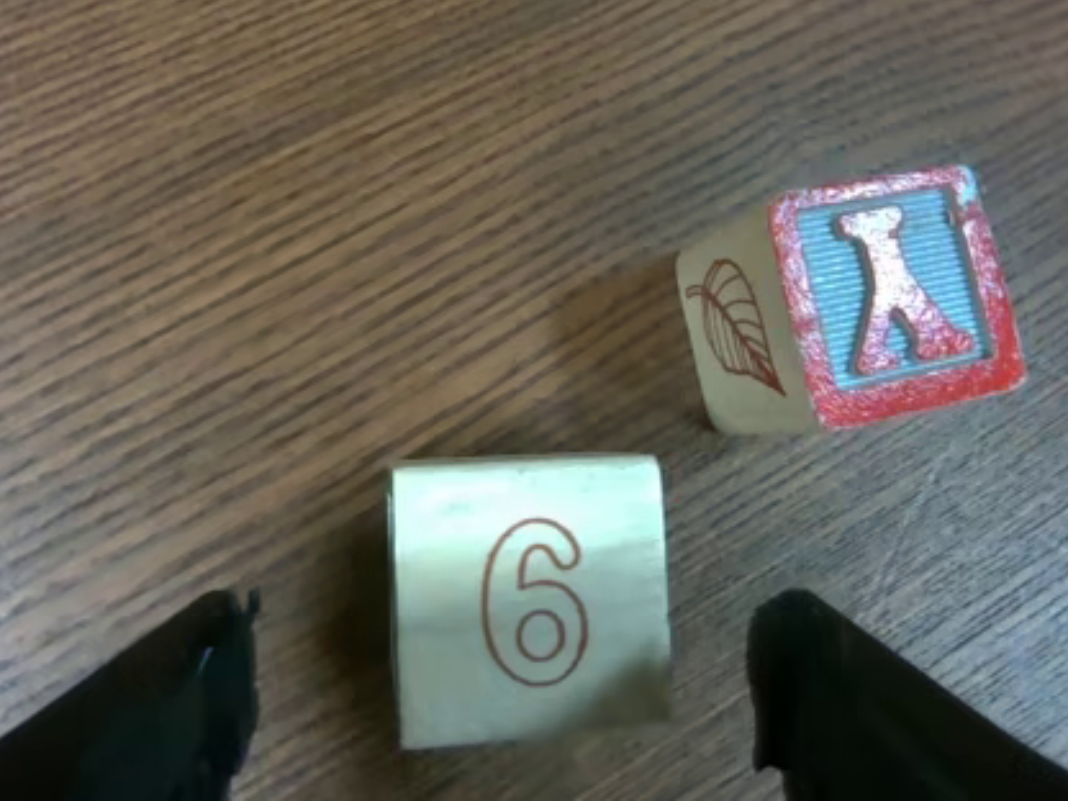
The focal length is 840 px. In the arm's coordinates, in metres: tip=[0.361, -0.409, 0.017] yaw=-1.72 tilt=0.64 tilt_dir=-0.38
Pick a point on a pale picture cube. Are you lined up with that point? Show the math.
Pale picture cube: at (530, 594)
Going straight down, the gripper lands at: (510, 635)
Offset right in the image ≈ 0.001 m
Offset up in the image ≈ 0.005 m
Image right, in the arm's axes = (cos(yaw), sin(yaw)) = (cos(-1.72), sin(-1.72)) = (-0.149, -0.989)
Image up, in the arm's axes = (-sin(yaw), cos(yaw)) = (0.989, -0.149)
Move = offset right * image right + offset up * image up = 0.001 * (-0.149, -0.989) + 0.005 * (0.989, -0.149) = (0.005, -0.002) m
Goal = tip + move = (0.361, -0.409) + (0.005, -0.002) = (0.366, -0.411) m
Length of the move = sqrt(0.005^2 + (-0.002)^2) = 0.005 m
Lined up (within 0.02 m)? 0.005 < 0.02, so yes
